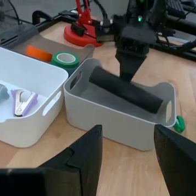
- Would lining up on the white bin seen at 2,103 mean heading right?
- no
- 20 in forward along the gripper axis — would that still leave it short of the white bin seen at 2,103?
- no
